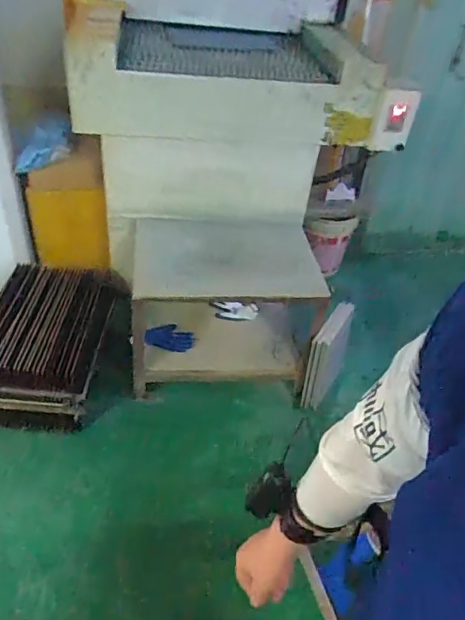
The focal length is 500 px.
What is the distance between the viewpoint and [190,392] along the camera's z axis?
181.9 centimetres

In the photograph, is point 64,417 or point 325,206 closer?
point 64,417

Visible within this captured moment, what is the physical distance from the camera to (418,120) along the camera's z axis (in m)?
1.711

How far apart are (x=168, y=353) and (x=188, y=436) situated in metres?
0.314

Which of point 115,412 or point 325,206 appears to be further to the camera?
point 325,206

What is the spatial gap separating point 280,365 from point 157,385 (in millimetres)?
455

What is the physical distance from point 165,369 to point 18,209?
838 mm

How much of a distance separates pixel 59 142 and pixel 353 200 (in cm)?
125.9

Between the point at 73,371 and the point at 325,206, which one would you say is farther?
the point at 325,206

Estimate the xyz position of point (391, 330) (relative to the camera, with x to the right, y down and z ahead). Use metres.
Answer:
(0.599, 0.078, 1.869)

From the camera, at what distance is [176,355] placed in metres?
1.796

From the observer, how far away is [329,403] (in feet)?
6.255

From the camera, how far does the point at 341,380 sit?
189.2 centimetres

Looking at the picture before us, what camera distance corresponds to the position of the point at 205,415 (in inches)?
71.91

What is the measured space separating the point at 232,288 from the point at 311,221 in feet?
1.550

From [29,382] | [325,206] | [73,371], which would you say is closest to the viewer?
[29,382]

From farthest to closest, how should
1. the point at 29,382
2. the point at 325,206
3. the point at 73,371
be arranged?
the point at 325,206
the point at 73,371
the point at 29,382

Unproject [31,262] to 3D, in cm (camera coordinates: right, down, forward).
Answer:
(-81.7, -19.3, 201.0)

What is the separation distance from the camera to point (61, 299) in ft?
5.636

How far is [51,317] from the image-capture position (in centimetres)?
173.0

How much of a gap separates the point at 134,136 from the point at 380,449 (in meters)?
1.454

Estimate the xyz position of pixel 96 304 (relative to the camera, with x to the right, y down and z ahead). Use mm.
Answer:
(-484, -20, 1762)

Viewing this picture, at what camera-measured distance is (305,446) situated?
1.809 meters
